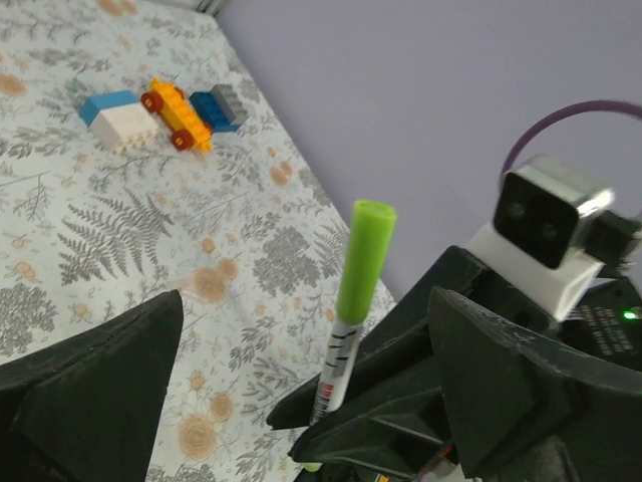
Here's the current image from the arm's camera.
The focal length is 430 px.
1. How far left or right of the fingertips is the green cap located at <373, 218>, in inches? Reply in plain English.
The TCP must translate sideways to align with the green cap located at <373, 218>, by 0.7 inches to the right.
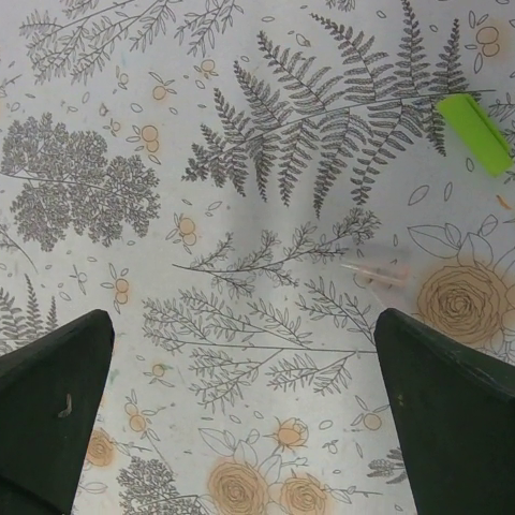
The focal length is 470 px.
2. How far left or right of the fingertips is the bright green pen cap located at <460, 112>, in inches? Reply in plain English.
The TCP must translate sideways to align with the bright green pen cap located at <460, 112>, by 3.8 inches to the right.
